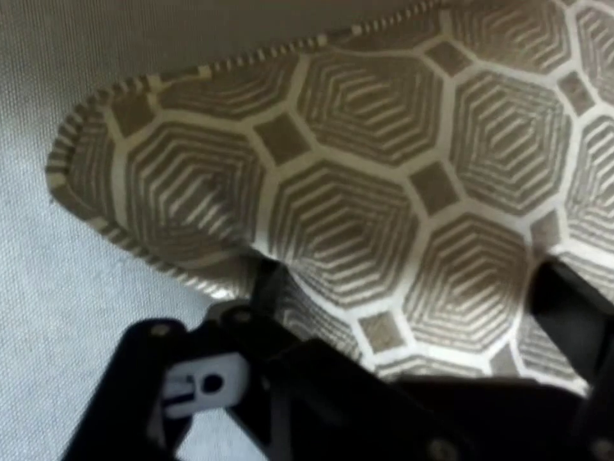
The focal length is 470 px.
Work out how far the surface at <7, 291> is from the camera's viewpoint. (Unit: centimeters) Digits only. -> 18.2
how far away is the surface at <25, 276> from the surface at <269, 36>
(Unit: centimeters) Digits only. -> 15.7
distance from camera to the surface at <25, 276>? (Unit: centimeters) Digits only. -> 18.5
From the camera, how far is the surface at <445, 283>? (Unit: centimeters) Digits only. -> 13.7
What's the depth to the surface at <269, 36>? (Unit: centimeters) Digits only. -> 23.9
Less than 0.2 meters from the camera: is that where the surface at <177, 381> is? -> yes
